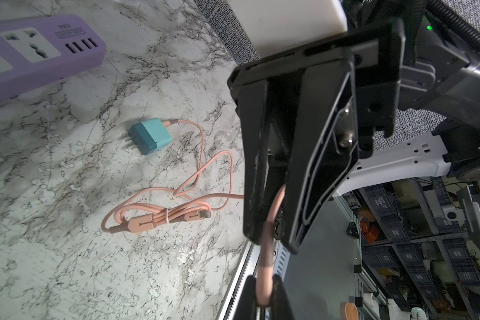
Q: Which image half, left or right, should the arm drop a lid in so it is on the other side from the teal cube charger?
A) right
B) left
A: A
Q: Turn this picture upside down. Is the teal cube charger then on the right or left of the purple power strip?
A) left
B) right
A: A
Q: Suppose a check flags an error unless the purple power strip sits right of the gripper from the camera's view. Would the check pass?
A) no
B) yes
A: A
